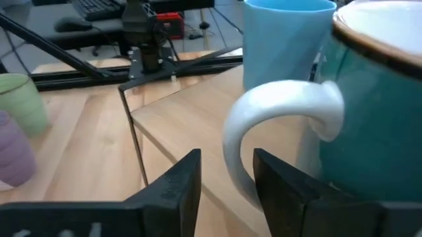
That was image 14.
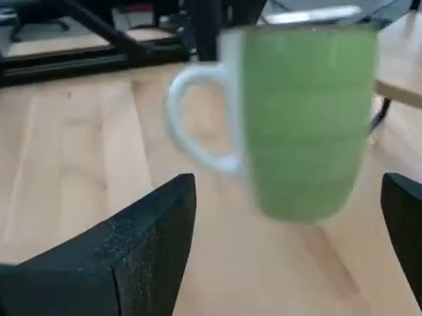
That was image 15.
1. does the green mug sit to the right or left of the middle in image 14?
Left
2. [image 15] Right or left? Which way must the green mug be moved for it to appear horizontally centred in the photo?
Left
